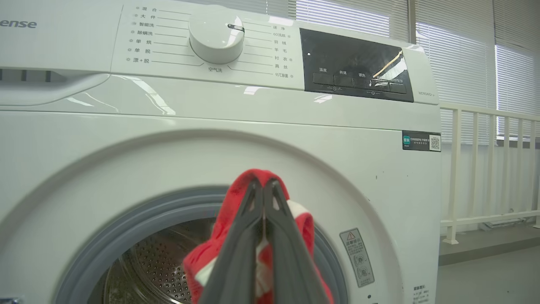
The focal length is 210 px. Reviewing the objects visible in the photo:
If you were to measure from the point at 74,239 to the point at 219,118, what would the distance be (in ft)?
0.567

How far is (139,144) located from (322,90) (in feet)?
0.664

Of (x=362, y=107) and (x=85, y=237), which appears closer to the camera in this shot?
(x=85, y=237)

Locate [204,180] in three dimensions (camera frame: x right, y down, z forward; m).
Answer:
(-0.063, 0.036, 0.206)

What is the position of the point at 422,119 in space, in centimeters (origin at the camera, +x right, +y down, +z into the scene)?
(20.3, -3.4, 26.9)

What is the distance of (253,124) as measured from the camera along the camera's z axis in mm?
220

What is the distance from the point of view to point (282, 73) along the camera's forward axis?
237mm

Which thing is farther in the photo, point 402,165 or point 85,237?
point 402,165

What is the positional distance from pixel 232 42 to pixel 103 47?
127 mm

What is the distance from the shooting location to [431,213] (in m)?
0.259

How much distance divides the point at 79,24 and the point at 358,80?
307 millimetres

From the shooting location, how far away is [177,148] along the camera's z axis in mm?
203

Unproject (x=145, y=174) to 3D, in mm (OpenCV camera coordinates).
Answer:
(-116, 28, 194)

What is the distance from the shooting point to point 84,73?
0.643 feet

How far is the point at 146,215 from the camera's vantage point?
0.634 ft

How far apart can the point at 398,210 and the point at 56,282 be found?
0.363m

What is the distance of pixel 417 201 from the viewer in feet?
0.830

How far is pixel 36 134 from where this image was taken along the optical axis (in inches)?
6.91

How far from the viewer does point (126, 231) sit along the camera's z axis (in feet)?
0.624

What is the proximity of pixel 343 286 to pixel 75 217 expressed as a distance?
29.3cm

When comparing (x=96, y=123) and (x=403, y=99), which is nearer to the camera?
(x=96, y=123)
